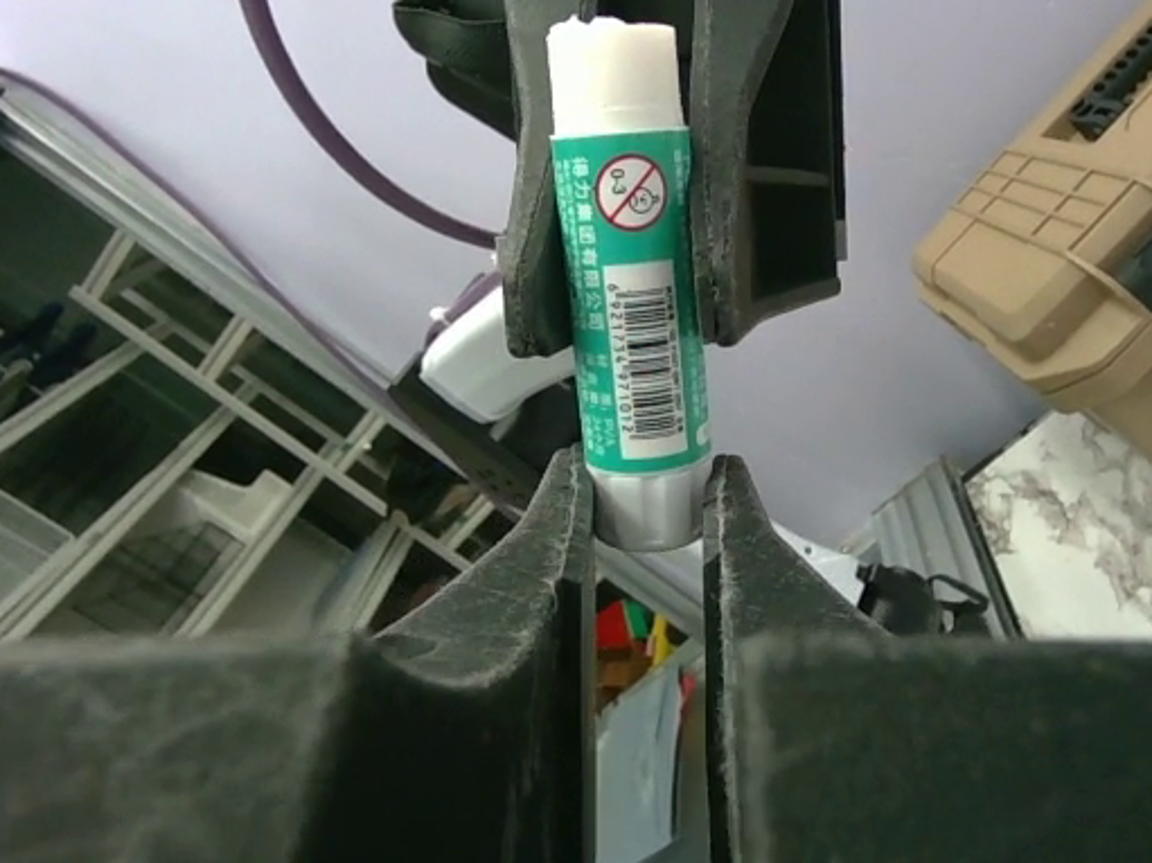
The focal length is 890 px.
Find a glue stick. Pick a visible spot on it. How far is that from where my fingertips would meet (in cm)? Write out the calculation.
Where the fingertips would meet: at (668, 471), depth ≈ 14.9 cm
Glue stick: at (618, 125), depth ≈ 11.2 cm
Ahead = object depth - fingertip depth = 11.2 - 14.9 = -3.7 cm
Right of the fingertips ≈ -0.5 cm
Down from the fingertips ≈ -4.9 cm
Distance = √(ahead² + right² + down²) = √((-3.7)² + (-0.5)² + (-4.9)²) = 6.2 cm
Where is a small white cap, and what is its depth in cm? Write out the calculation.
Position in the image: (614, 68)
Opposite edges: (552, 80), (677, 70)
Span in pixels = √((677 - 552)² + (80 - 70)²) = 125 px
True span ≈ 1.7 cm
Depth = focal length × true span / span in pixels = 890 × 1.7 / 125 = 12.1 cm
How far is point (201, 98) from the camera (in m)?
0.731
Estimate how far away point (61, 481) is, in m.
2.277
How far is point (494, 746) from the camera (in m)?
0.051
